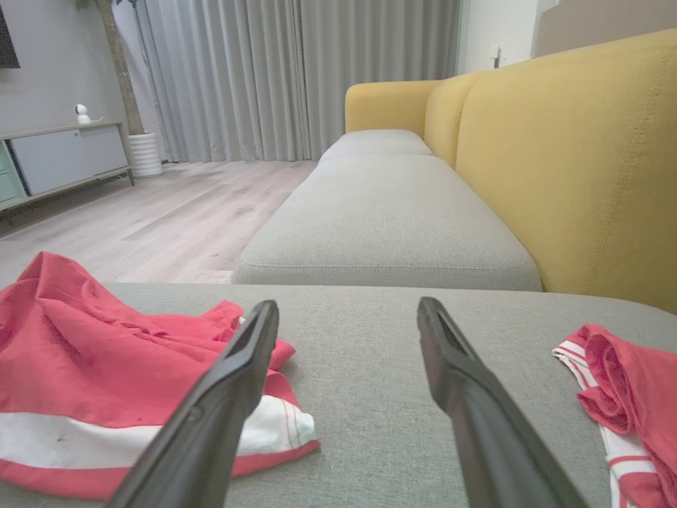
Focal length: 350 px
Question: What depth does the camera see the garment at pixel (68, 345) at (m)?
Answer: 0.254 m.

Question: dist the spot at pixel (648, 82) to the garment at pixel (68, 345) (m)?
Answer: 0.694 m.

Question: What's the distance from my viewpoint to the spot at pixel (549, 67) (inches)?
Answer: 28.6 in.

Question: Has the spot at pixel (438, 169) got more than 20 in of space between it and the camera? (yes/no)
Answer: Yes.

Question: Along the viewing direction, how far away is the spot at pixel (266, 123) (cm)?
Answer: 369.9 cm.

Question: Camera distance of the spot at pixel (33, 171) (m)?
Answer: 2.036 m.

